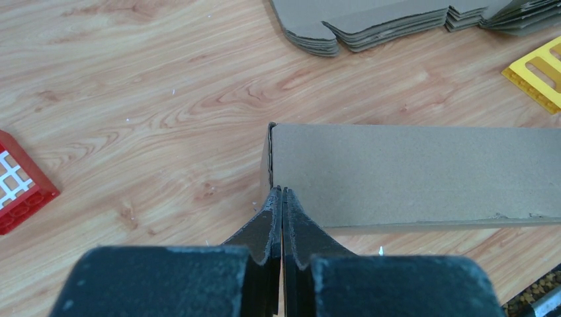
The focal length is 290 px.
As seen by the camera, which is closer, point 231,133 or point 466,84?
point 231,133

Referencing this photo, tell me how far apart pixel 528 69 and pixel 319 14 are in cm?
33.0

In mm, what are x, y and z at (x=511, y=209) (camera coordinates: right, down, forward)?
(126, 27, 158)

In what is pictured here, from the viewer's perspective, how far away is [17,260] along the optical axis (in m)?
0.290

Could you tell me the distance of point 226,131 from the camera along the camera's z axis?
353 mm

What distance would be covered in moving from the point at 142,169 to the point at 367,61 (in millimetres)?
328

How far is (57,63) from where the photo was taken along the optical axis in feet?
1.158

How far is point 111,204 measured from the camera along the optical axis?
31.5 cm

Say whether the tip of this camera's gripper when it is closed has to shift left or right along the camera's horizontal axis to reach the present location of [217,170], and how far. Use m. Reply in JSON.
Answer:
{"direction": "left", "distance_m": 0.079}

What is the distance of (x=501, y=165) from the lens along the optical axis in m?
0.169

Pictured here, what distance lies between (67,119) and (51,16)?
0.152 m

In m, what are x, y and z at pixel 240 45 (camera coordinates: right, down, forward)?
(-0.062, -0.159, 0.390)

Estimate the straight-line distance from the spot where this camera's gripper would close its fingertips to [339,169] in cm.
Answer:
3.5

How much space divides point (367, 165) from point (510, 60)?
43.4cm

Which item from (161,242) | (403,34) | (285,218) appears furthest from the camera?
(403,34)

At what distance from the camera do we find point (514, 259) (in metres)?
0.346

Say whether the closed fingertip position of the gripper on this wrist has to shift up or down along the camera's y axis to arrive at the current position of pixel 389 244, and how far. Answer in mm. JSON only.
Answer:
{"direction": "down", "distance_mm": 81}

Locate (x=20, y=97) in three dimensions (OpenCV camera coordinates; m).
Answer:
(-0.315, -0.076, 0.337)

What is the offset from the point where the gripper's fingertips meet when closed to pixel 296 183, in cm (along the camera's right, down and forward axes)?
(0.7, -0.5, 0.4)

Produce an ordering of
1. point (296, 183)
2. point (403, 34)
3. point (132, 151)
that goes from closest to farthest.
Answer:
point (296, 183), point (132, 151), point (403, 34)

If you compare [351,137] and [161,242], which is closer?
[351,137]

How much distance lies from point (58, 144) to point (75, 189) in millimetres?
59

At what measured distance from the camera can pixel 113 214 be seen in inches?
12.28

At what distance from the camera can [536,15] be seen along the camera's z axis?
1.318ft

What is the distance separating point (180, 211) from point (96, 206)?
0.090m

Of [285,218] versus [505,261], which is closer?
[285,218]

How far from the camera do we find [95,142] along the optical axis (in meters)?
0.331
